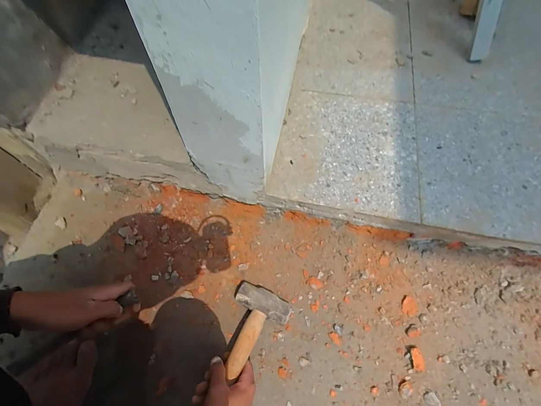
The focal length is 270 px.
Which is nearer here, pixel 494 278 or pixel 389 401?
pixel 389 401

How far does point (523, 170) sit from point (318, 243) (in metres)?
0.430

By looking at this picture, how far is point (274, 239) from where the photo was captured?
58.2 centimetres

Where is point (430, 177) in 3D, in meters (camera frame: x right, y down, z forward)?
(0.317, -0.050, 0.535)

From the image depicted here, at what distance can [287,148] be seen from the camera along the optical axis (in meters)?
0.568

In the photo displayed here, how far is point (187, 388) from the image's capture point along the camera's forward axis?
1.505 feet

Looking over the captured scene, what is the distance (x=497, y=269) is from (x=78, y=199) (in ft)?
2.964

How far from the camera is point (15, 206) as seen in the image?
2.160 feet

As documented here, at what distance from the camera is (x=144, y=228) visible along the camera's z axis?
58.5 cm

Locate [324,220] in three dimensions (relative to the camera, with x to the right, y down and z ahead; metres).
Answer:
(0.116, 0.037, 0.581)

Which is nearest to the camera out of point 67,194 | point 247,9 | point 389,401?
point 247,9

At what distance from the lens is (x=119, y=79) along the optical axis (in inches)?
23.12

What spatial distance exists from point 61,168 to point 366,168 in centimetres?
66.4

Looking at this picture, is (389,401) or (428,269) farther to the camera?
(428,269)

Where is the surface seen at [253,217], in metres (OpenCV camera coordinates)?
(-0.038, 0.033, 0.599)

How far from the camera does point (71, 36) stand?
1.938ft

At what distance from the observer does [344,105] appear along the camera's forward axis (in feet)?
2.034

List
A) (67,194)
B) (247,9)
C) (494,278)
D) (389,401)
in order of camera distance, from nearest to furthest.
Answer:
(247,9)
(389,401)
(494,278)
(67,194)

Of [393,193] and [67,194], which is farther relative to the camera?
[67,194]

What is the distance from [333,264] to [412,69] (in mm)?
523

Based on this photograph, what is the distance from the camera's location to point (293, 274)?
548mm

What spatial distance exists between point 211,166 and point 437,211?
0.421m

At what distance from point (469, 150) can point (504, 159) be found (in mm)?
67
